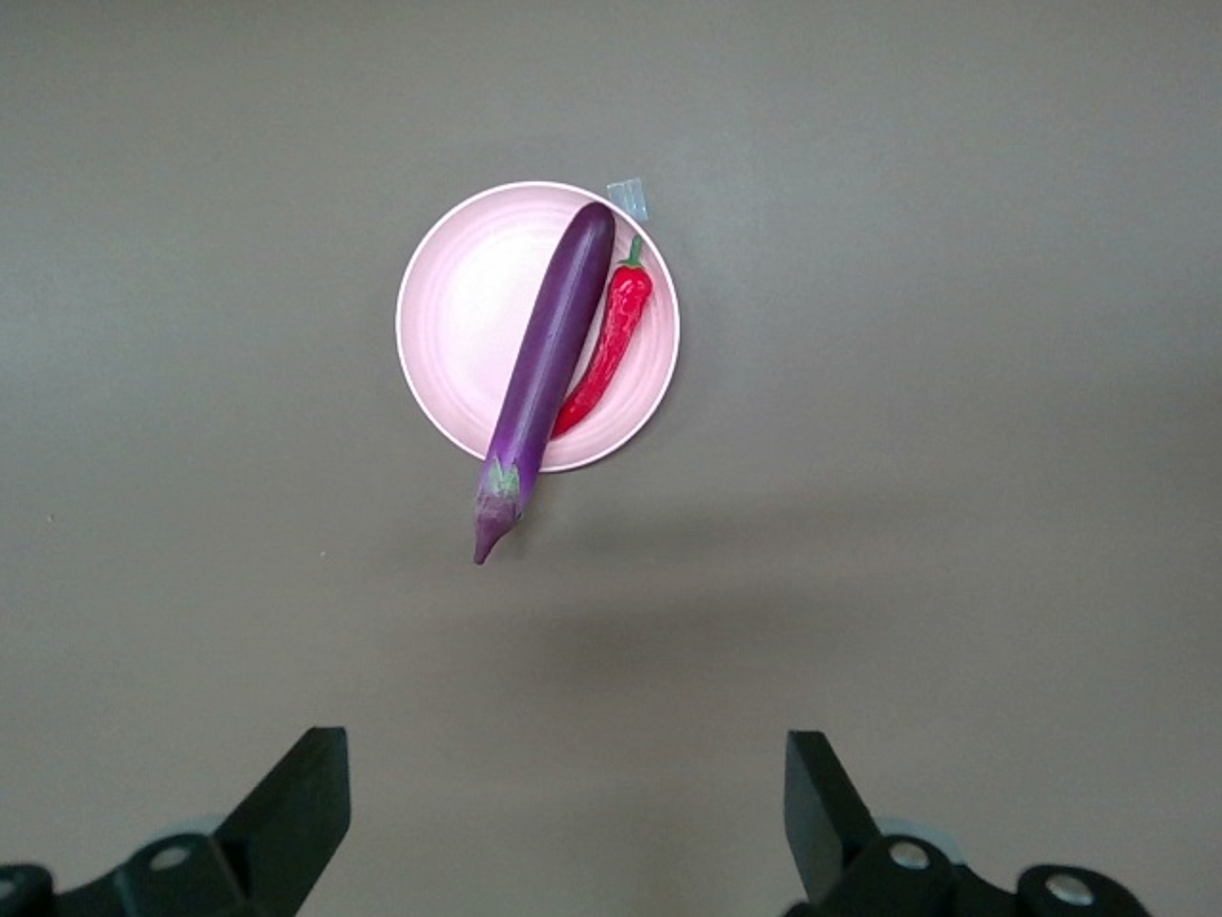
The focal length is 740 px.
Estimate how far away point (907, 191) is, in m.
0.499
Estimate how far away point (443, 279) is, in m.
0.518
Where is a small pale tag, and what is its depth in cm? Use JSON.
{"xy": [627, 197], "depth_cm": 51.2}
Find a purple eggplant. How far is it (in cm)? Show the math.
Pixel: (545, 373)
Edges: (475, 561), (601, 204)
Apparent size = sqrt((601 - 475)^2 + (561 - 204)^2) = 379 px
True size: about 25.6 cm
Depth = focal length * true size / apparent size = 740 * 25.6 / 379 = 50.0 cm
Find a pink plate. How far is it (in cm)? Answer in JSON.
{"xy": [459, 325], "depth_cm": 52.6}
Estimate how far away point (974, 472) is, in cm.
52.4
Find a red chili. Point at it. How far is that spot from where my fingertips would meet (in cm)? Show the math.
Where the fingertips would meet: pixel (570, 746), depth: about 16.4 cm
Red chili: pixel (606, 352), depth: about 51.2 cm
Forward = object depth - fingertip depth = 51.2 - 16.4 = 34.8 cm
Right of the fingertips: about 0.3 cm
Down from the fingertips: about -14.1 cm
Straight-line distance = sqrt(forward^2 + right^2 + down^2) = sqrt(34.8^2 + 0.3^2 + (-14.1)^2) = 37.5 cm
